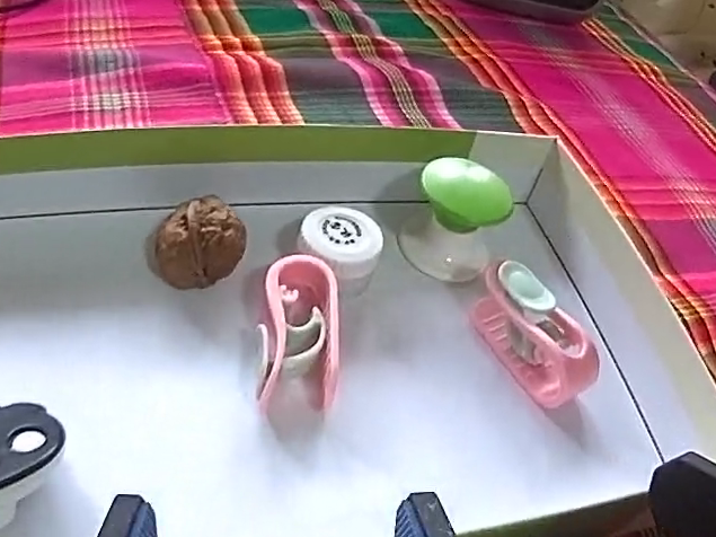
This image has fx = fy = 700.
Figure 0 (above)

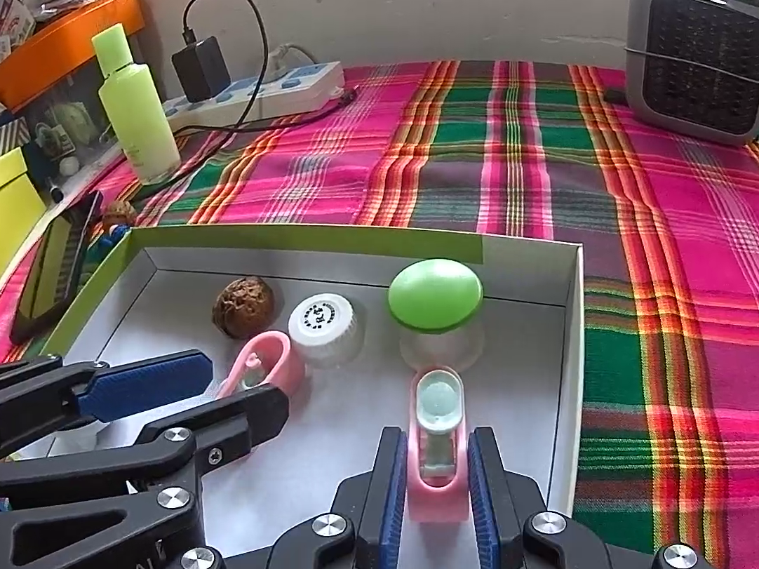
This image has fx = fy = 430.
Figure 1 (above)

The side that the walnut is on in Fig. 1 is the left.
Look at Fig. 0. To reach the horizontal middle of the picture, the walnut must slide right.
